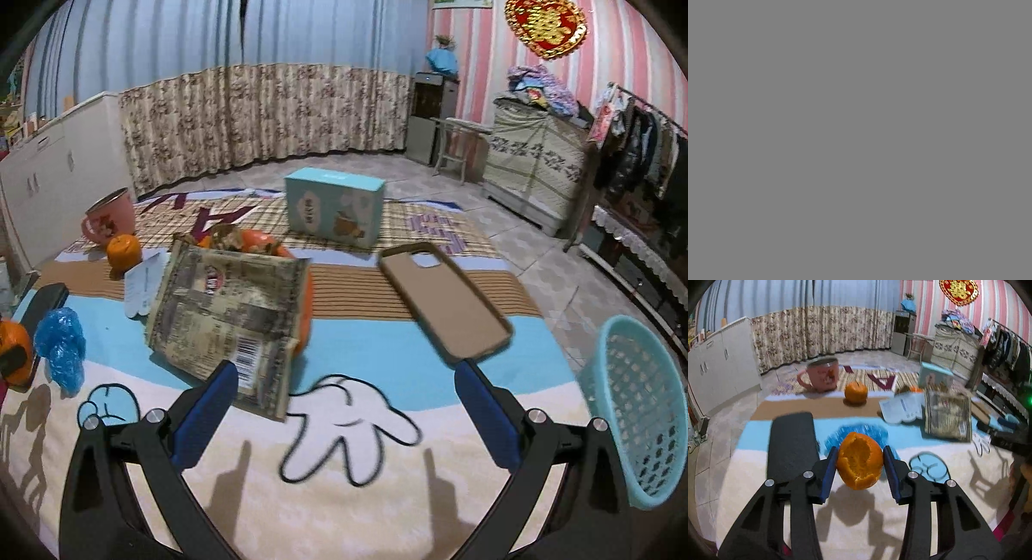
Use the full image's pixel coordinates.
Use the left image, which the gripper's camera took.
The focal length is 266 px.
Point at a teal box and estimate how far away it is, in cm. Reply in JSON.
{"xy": [333, 207], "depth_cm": 27.7}
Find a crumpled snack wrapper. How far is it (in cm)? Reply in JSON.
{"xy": [228, 310], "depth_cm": 15.8}
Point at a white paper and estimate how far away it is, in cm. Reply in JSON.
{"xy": [142, 285], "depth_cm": 19.2}
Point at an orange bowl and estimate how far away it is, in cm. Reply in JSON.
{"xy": [263, 242], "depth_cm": 21.2}
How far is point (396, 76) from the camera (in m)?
2.11
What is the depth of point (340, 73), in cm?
191.1
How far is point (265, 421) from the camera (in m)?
0.14
